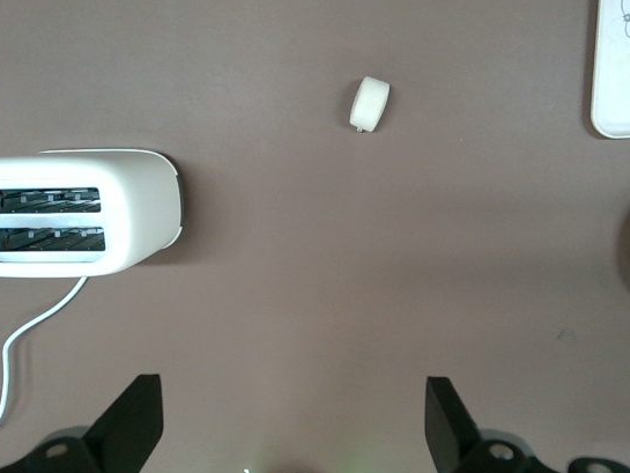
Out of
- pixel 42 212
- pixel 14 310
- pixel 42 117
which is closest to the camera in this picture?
pixel 42 212

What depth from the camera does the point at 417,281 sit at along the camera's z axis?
0.62 meters

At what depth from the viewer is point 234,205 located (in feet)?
2.02

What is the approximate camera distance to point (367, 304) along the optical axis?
2.080 ft

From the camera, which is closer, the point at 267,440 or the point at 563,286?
the point at 563,286

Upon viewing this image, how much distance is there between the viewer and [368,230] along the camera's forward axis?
24.13 inches

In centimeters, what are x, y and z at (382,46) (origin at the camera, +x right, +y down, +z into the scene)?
(8.5, -24.1, 56.5)

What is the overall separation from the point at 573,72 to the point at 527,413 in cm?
48.1

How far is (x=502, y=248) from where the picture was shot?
60.9cm

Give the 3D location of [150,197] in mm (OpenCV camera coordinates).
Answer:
(-187, -45, 511)

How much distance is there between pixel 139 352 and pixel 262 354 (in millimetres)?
185

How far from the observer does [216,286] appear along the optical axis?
639mm

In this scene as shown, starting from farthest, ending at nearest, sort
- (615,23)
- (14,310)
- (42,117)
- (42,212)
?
(14,310)
(42,117)
(615,23)
(42,212)

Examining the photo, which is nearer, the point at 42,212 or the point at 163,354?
the point at 42,212

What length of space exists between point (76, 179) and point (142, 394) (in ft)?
1.27

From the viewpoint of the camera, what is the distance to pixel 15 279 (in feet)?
2.14

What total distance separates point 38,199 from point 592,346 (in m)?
0.74

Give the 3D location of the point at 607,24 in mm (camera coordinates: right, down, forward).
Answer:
(362, -262, 543)

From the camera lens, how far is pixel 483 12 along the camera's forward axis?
550 mm

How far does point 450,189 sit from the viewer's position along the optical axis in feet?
1.96

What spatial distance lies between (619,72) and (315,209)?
1.389 feet

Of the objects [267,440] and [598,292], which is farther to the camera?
[267,440]

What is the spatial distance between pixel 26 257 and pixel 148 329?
0.22 meters
